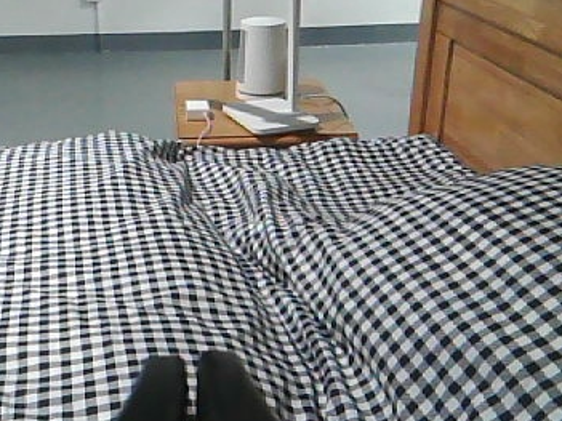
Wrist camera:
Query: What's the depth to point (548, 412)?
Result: About 25.9 in
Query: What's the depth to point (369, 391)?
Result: About 32.1 in
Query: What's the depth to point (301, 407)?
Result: About 31.6 in
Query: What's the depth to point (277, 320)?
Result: About 37.4 in
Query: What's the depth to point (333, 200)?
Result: About 51.8 in
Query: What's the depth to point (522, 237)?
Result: About 33.1 in
